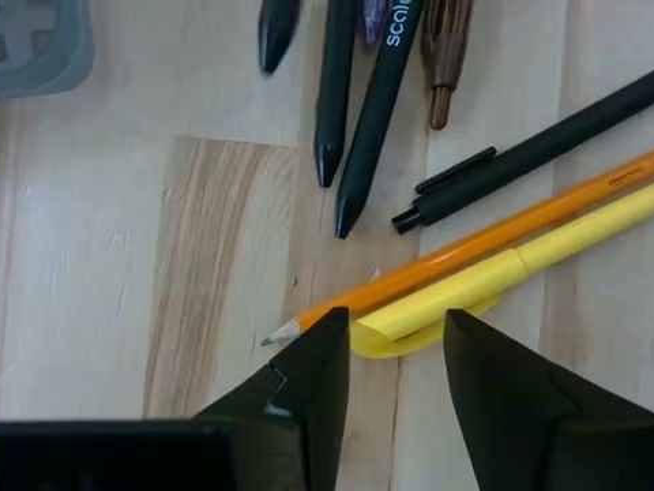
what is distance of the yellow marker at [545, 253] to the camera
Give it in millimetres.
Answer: 137 mm
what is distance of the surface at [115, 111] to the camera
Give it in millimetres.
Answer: 150 mm
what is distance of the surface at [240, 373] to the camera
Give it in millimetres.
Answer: 148 mm
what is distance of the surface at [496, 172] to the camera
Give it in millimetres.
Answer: 140 mm
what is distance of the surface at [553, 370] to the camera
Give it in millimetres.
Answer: 69 mm
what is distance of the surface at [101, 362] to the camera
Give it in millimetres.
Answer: 150 mm
